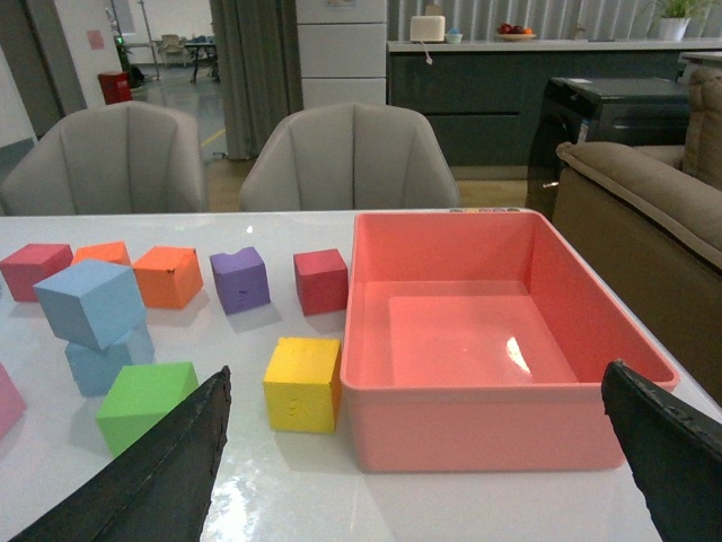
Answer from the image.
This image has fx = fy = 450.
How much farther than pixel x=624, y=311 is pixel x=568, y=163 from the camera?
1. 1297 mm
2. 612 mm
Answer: 1
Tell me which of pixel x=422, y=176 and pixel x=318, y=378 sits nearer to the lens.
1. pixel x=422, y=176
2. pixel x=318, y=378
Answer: 2
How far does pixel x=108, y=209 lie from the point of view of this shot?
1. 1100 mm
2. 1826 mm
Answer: 1
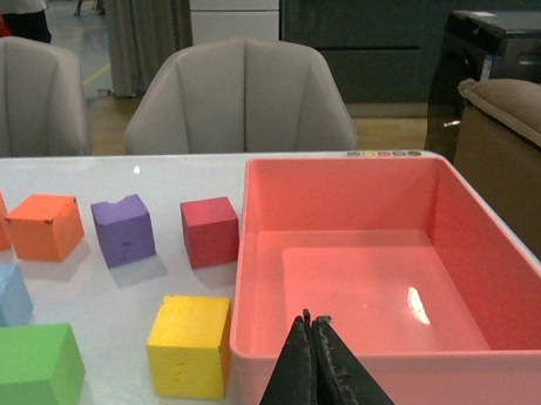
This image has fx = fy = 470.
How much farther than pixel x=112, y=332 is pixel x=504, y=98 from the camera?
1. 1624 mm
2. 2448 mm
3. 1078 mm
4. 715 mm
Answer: 3
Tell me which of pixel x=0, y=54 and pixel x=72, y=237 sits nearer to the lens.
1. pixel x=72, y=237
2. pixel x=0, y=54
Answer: 1
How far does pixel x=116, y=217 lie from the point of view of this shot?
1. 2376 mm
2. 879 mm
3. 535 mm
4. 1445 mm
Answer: 3
